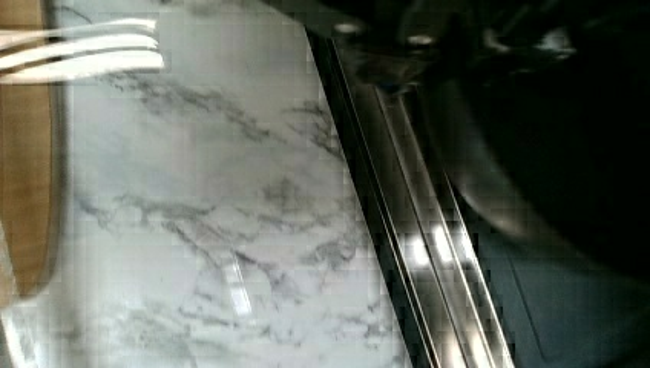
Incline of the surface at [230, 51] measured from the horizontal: 0 degrees
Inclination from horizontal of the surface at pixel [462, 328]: 15 degrees
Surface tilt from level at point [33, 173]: 13 degrees
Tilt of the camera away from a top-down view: 22 degrees
